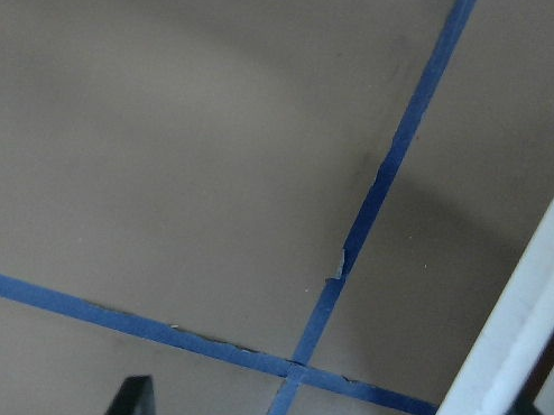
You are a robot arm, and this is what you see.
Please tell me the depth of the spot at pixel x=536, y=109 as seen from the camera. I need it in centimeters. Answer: Roughly 27.1 centimeters.
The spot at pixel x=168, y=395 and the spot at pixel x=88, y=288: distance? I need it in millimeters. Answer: The distance is about 70 millimeters.
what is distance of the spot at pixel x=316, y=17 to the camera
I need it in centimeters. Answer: 23.4 centimeters, roughly.
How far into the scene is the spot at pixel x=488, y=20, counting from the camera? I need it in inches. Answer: Approximately 9.9 inches.
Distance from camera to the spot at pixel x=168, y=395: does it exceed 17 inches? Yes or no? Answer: no
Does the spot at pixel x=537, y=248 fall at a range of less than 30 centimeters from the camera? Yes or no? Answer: yes
